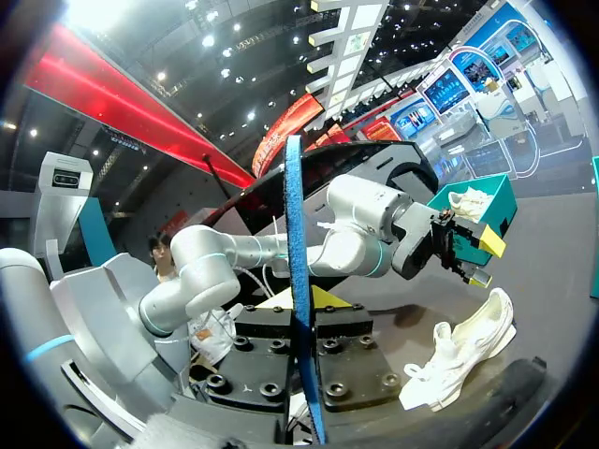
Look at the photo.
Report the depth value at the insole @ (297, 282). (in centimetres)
8.9 cm

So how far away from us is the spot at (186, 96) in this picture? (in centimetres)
414.8 cm

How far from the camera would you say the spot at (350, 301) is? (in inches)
30.7 in

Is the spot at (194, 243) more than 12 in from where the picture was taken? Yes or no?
Yes

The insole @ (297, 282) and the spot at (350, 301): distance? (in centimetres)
79.7 cm

